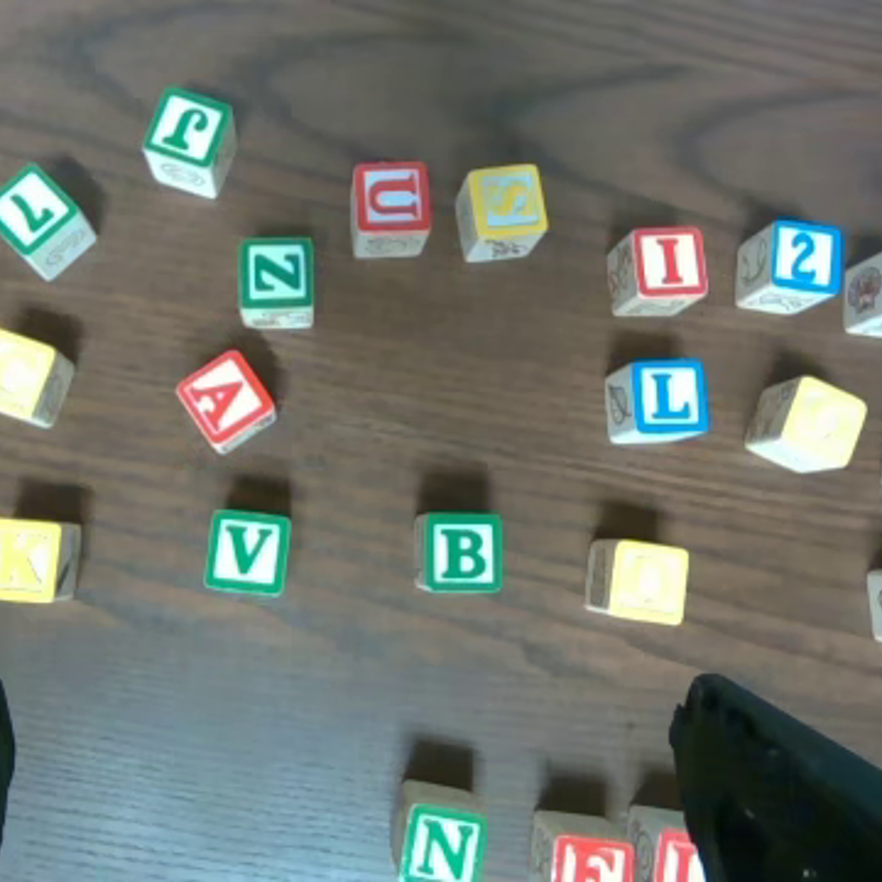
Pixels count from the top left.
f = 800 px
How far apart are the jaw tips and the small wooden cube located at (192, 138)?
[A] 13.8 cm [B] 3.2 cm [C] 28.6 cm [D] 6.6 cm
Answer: C
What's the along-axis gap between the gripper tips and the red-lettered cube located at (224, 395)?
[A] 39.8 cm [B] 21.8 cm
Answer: B
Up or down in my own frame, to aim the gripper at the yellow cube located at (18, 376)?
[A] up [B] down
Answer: B
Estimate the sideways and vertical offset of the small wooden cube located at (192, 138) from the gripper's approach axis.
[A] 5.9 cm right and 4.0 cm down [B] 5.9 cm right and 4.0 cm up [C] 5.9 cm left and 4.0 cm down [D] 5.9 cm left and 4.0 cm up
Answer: D
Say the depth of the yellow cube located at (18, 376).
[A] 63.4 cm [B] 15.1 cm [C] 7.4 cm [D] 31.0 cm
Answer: D
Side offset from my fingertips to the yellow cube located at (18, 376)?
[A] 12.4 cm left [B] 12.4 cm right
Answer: A
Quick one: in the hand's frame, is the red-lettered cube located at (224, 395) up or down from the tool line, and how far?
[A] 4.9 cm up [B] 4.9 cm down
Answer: B
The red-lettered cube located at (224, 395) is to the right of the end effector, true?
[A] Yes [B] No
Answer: B
